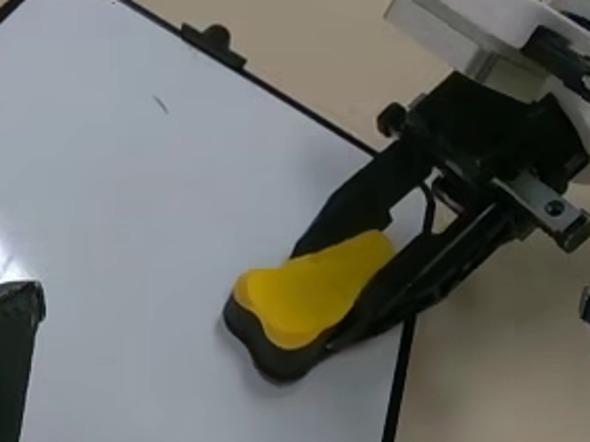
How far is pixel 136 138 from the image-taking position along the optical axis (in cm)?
30.6

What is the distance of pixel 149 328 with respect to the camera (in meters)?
0.26

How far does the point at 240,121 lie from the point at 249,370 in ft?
0.38

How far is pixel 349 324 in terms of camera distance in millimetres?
275

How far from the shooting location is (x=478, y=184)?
0.890 ft

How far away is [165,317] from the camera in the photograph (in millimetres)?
263

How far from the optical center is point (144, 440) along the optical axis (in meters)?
0.23

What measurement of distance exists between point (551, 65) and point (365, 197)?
0.09m

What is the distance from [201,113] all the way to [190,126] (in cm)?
1.0

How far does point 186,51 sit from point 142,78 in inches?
1.27

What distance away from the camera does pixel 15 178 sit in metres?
0.27

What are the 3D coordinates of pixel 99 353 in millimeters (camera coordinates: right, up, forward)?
(-59, -40, 244)

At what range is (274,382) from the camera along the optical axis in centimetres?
26.8

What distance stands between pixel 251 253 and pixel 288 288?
27 mm

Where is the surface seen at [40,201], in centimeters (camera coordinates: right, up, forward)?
(-8.4, 0.6, 26.8)

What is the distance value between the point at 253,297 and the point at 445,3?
10.9cm

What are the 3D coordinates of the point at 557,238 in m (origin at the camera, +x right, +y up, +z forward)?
(0.080, -0.006, 0.257)

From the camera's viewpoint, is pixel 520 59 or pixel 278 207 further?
pixel 278 207

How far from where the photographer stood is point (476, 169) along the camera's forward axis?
0.27m
